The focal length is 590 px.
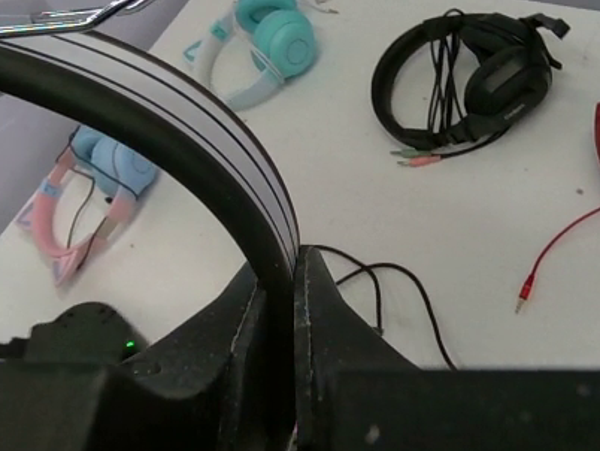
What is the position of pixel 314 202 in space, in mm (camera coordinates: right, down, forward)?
(16, -27, 668)

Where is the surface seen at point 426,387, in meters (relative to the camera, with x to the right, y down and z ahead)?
(0.007, 0.009, 0.034)

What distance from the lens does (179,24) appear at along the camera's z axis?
3.107 ft

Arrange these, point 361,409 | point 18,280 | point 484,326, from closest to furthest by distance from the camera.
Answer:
point 361,409 → point 484,326 → point 18,280

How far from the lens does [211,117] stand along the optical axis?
108mm

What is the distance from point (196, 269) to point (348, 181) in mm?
207

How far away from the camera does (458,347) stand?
1.726 feet

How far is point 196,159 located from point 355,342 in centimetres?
4.0

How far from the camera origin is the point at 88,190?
33.17 inches

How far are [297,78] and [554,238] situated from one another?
39.6cm

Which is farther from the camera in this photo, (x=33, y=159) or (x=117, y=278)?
(x=33, y=159)

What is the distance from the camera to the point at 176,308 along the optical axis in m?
0.68

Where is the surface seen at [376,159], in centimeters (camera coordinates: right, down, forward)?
(8.7, -7.6, 65.8)

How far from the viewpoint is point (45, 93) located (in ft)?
0.30

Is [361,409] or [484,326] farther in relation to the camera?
[484,326]

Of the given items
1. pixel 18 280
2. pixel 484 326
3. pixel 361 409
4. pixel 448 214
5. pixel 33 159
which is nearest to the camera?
pixel 361 409

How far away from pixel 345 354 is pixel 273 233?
35 millimetres

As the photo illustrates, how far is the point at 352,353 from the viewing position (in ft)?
0.27

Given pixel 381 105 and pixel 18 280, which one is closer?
pixel 381 105

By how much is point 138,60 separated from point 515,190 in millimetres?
526

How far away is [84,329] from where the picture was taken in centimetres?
37.6

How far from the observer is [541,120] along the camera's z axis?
591mm

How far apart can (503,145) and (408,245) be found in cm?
14.5
